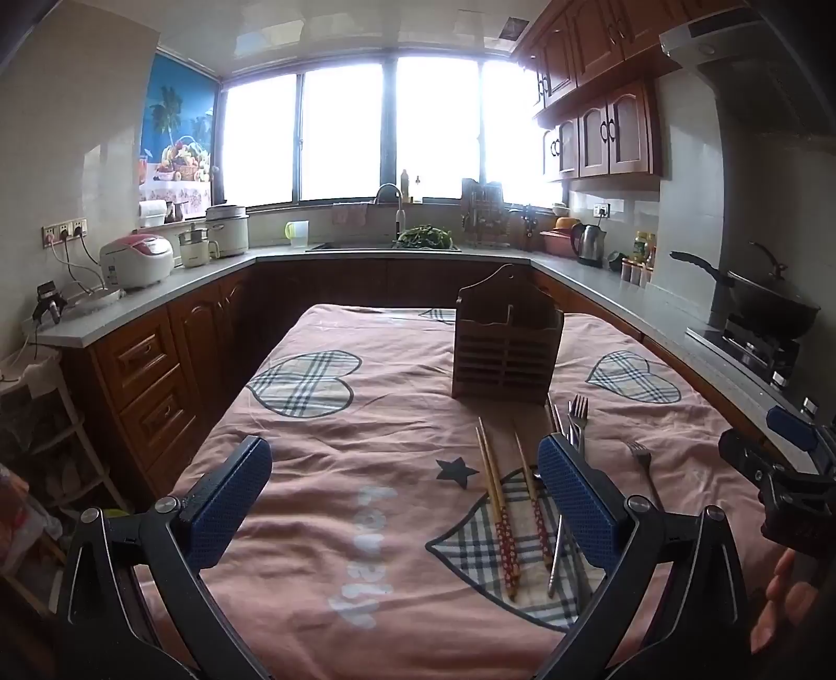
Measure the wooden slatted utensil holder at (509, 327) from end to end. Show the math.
Physical size ≈ 19.4 cm
Opposite edges: (504, 400), (513, 265)
Size in pixels = √((513 − 504)² + (400 − 265)²) = 135 px
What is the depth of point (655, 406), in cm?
38.9
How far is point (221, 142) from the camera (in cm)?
186.8
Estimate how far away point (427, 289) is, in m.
1.58
